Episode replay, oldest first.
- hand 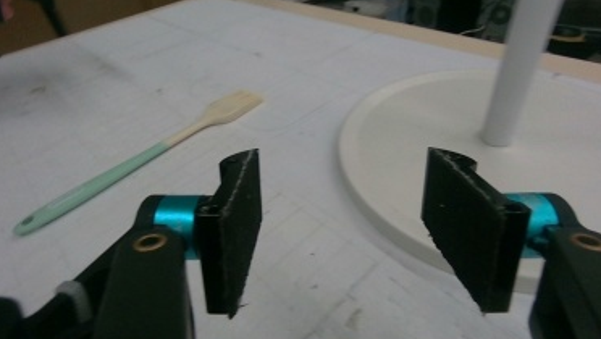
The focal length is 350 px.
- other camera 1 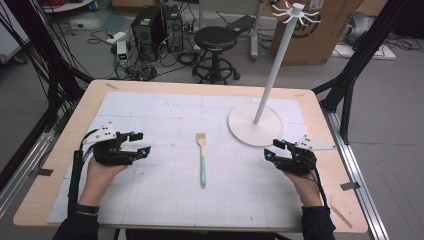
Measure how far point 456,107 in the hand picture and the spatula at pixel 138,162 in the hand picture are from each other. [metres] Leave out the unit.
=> 0.240
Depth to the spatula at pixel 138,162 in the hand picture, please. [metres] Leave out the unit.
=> 0.266
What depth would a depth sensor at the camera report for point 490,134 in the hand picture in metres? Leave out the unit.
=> 0.220
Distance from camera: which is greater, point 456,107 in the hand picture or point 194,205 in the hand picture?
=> point 456,107 in the hand picture
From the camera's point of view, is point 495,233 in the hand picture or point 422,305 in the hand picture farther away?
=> point 422,305 in the hand picture
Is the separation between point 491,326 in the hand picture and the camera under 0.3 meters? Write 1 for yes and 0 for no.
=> 1
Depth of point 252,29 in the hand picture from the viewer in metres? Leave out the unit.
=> 0.480
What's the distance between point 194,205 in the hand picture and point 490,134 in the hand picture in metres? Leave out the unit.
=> 0.204
